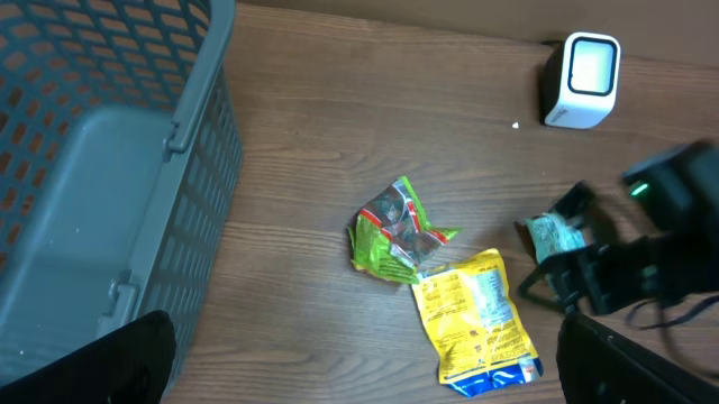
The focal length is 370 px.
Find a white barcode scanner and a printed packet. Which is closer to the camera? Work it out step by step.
White barcode scanner: pixel (580, 74), depth ≈ 54.7 cm
Printed packet: pixel (467, 310), depth ≈ 48.6 cm
Comparison: 48.6 < 54.7
Closer: printed packet
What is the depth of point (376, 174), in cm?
54.8
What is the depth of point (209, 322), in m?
0.47
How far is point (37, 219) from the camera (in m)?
0.45
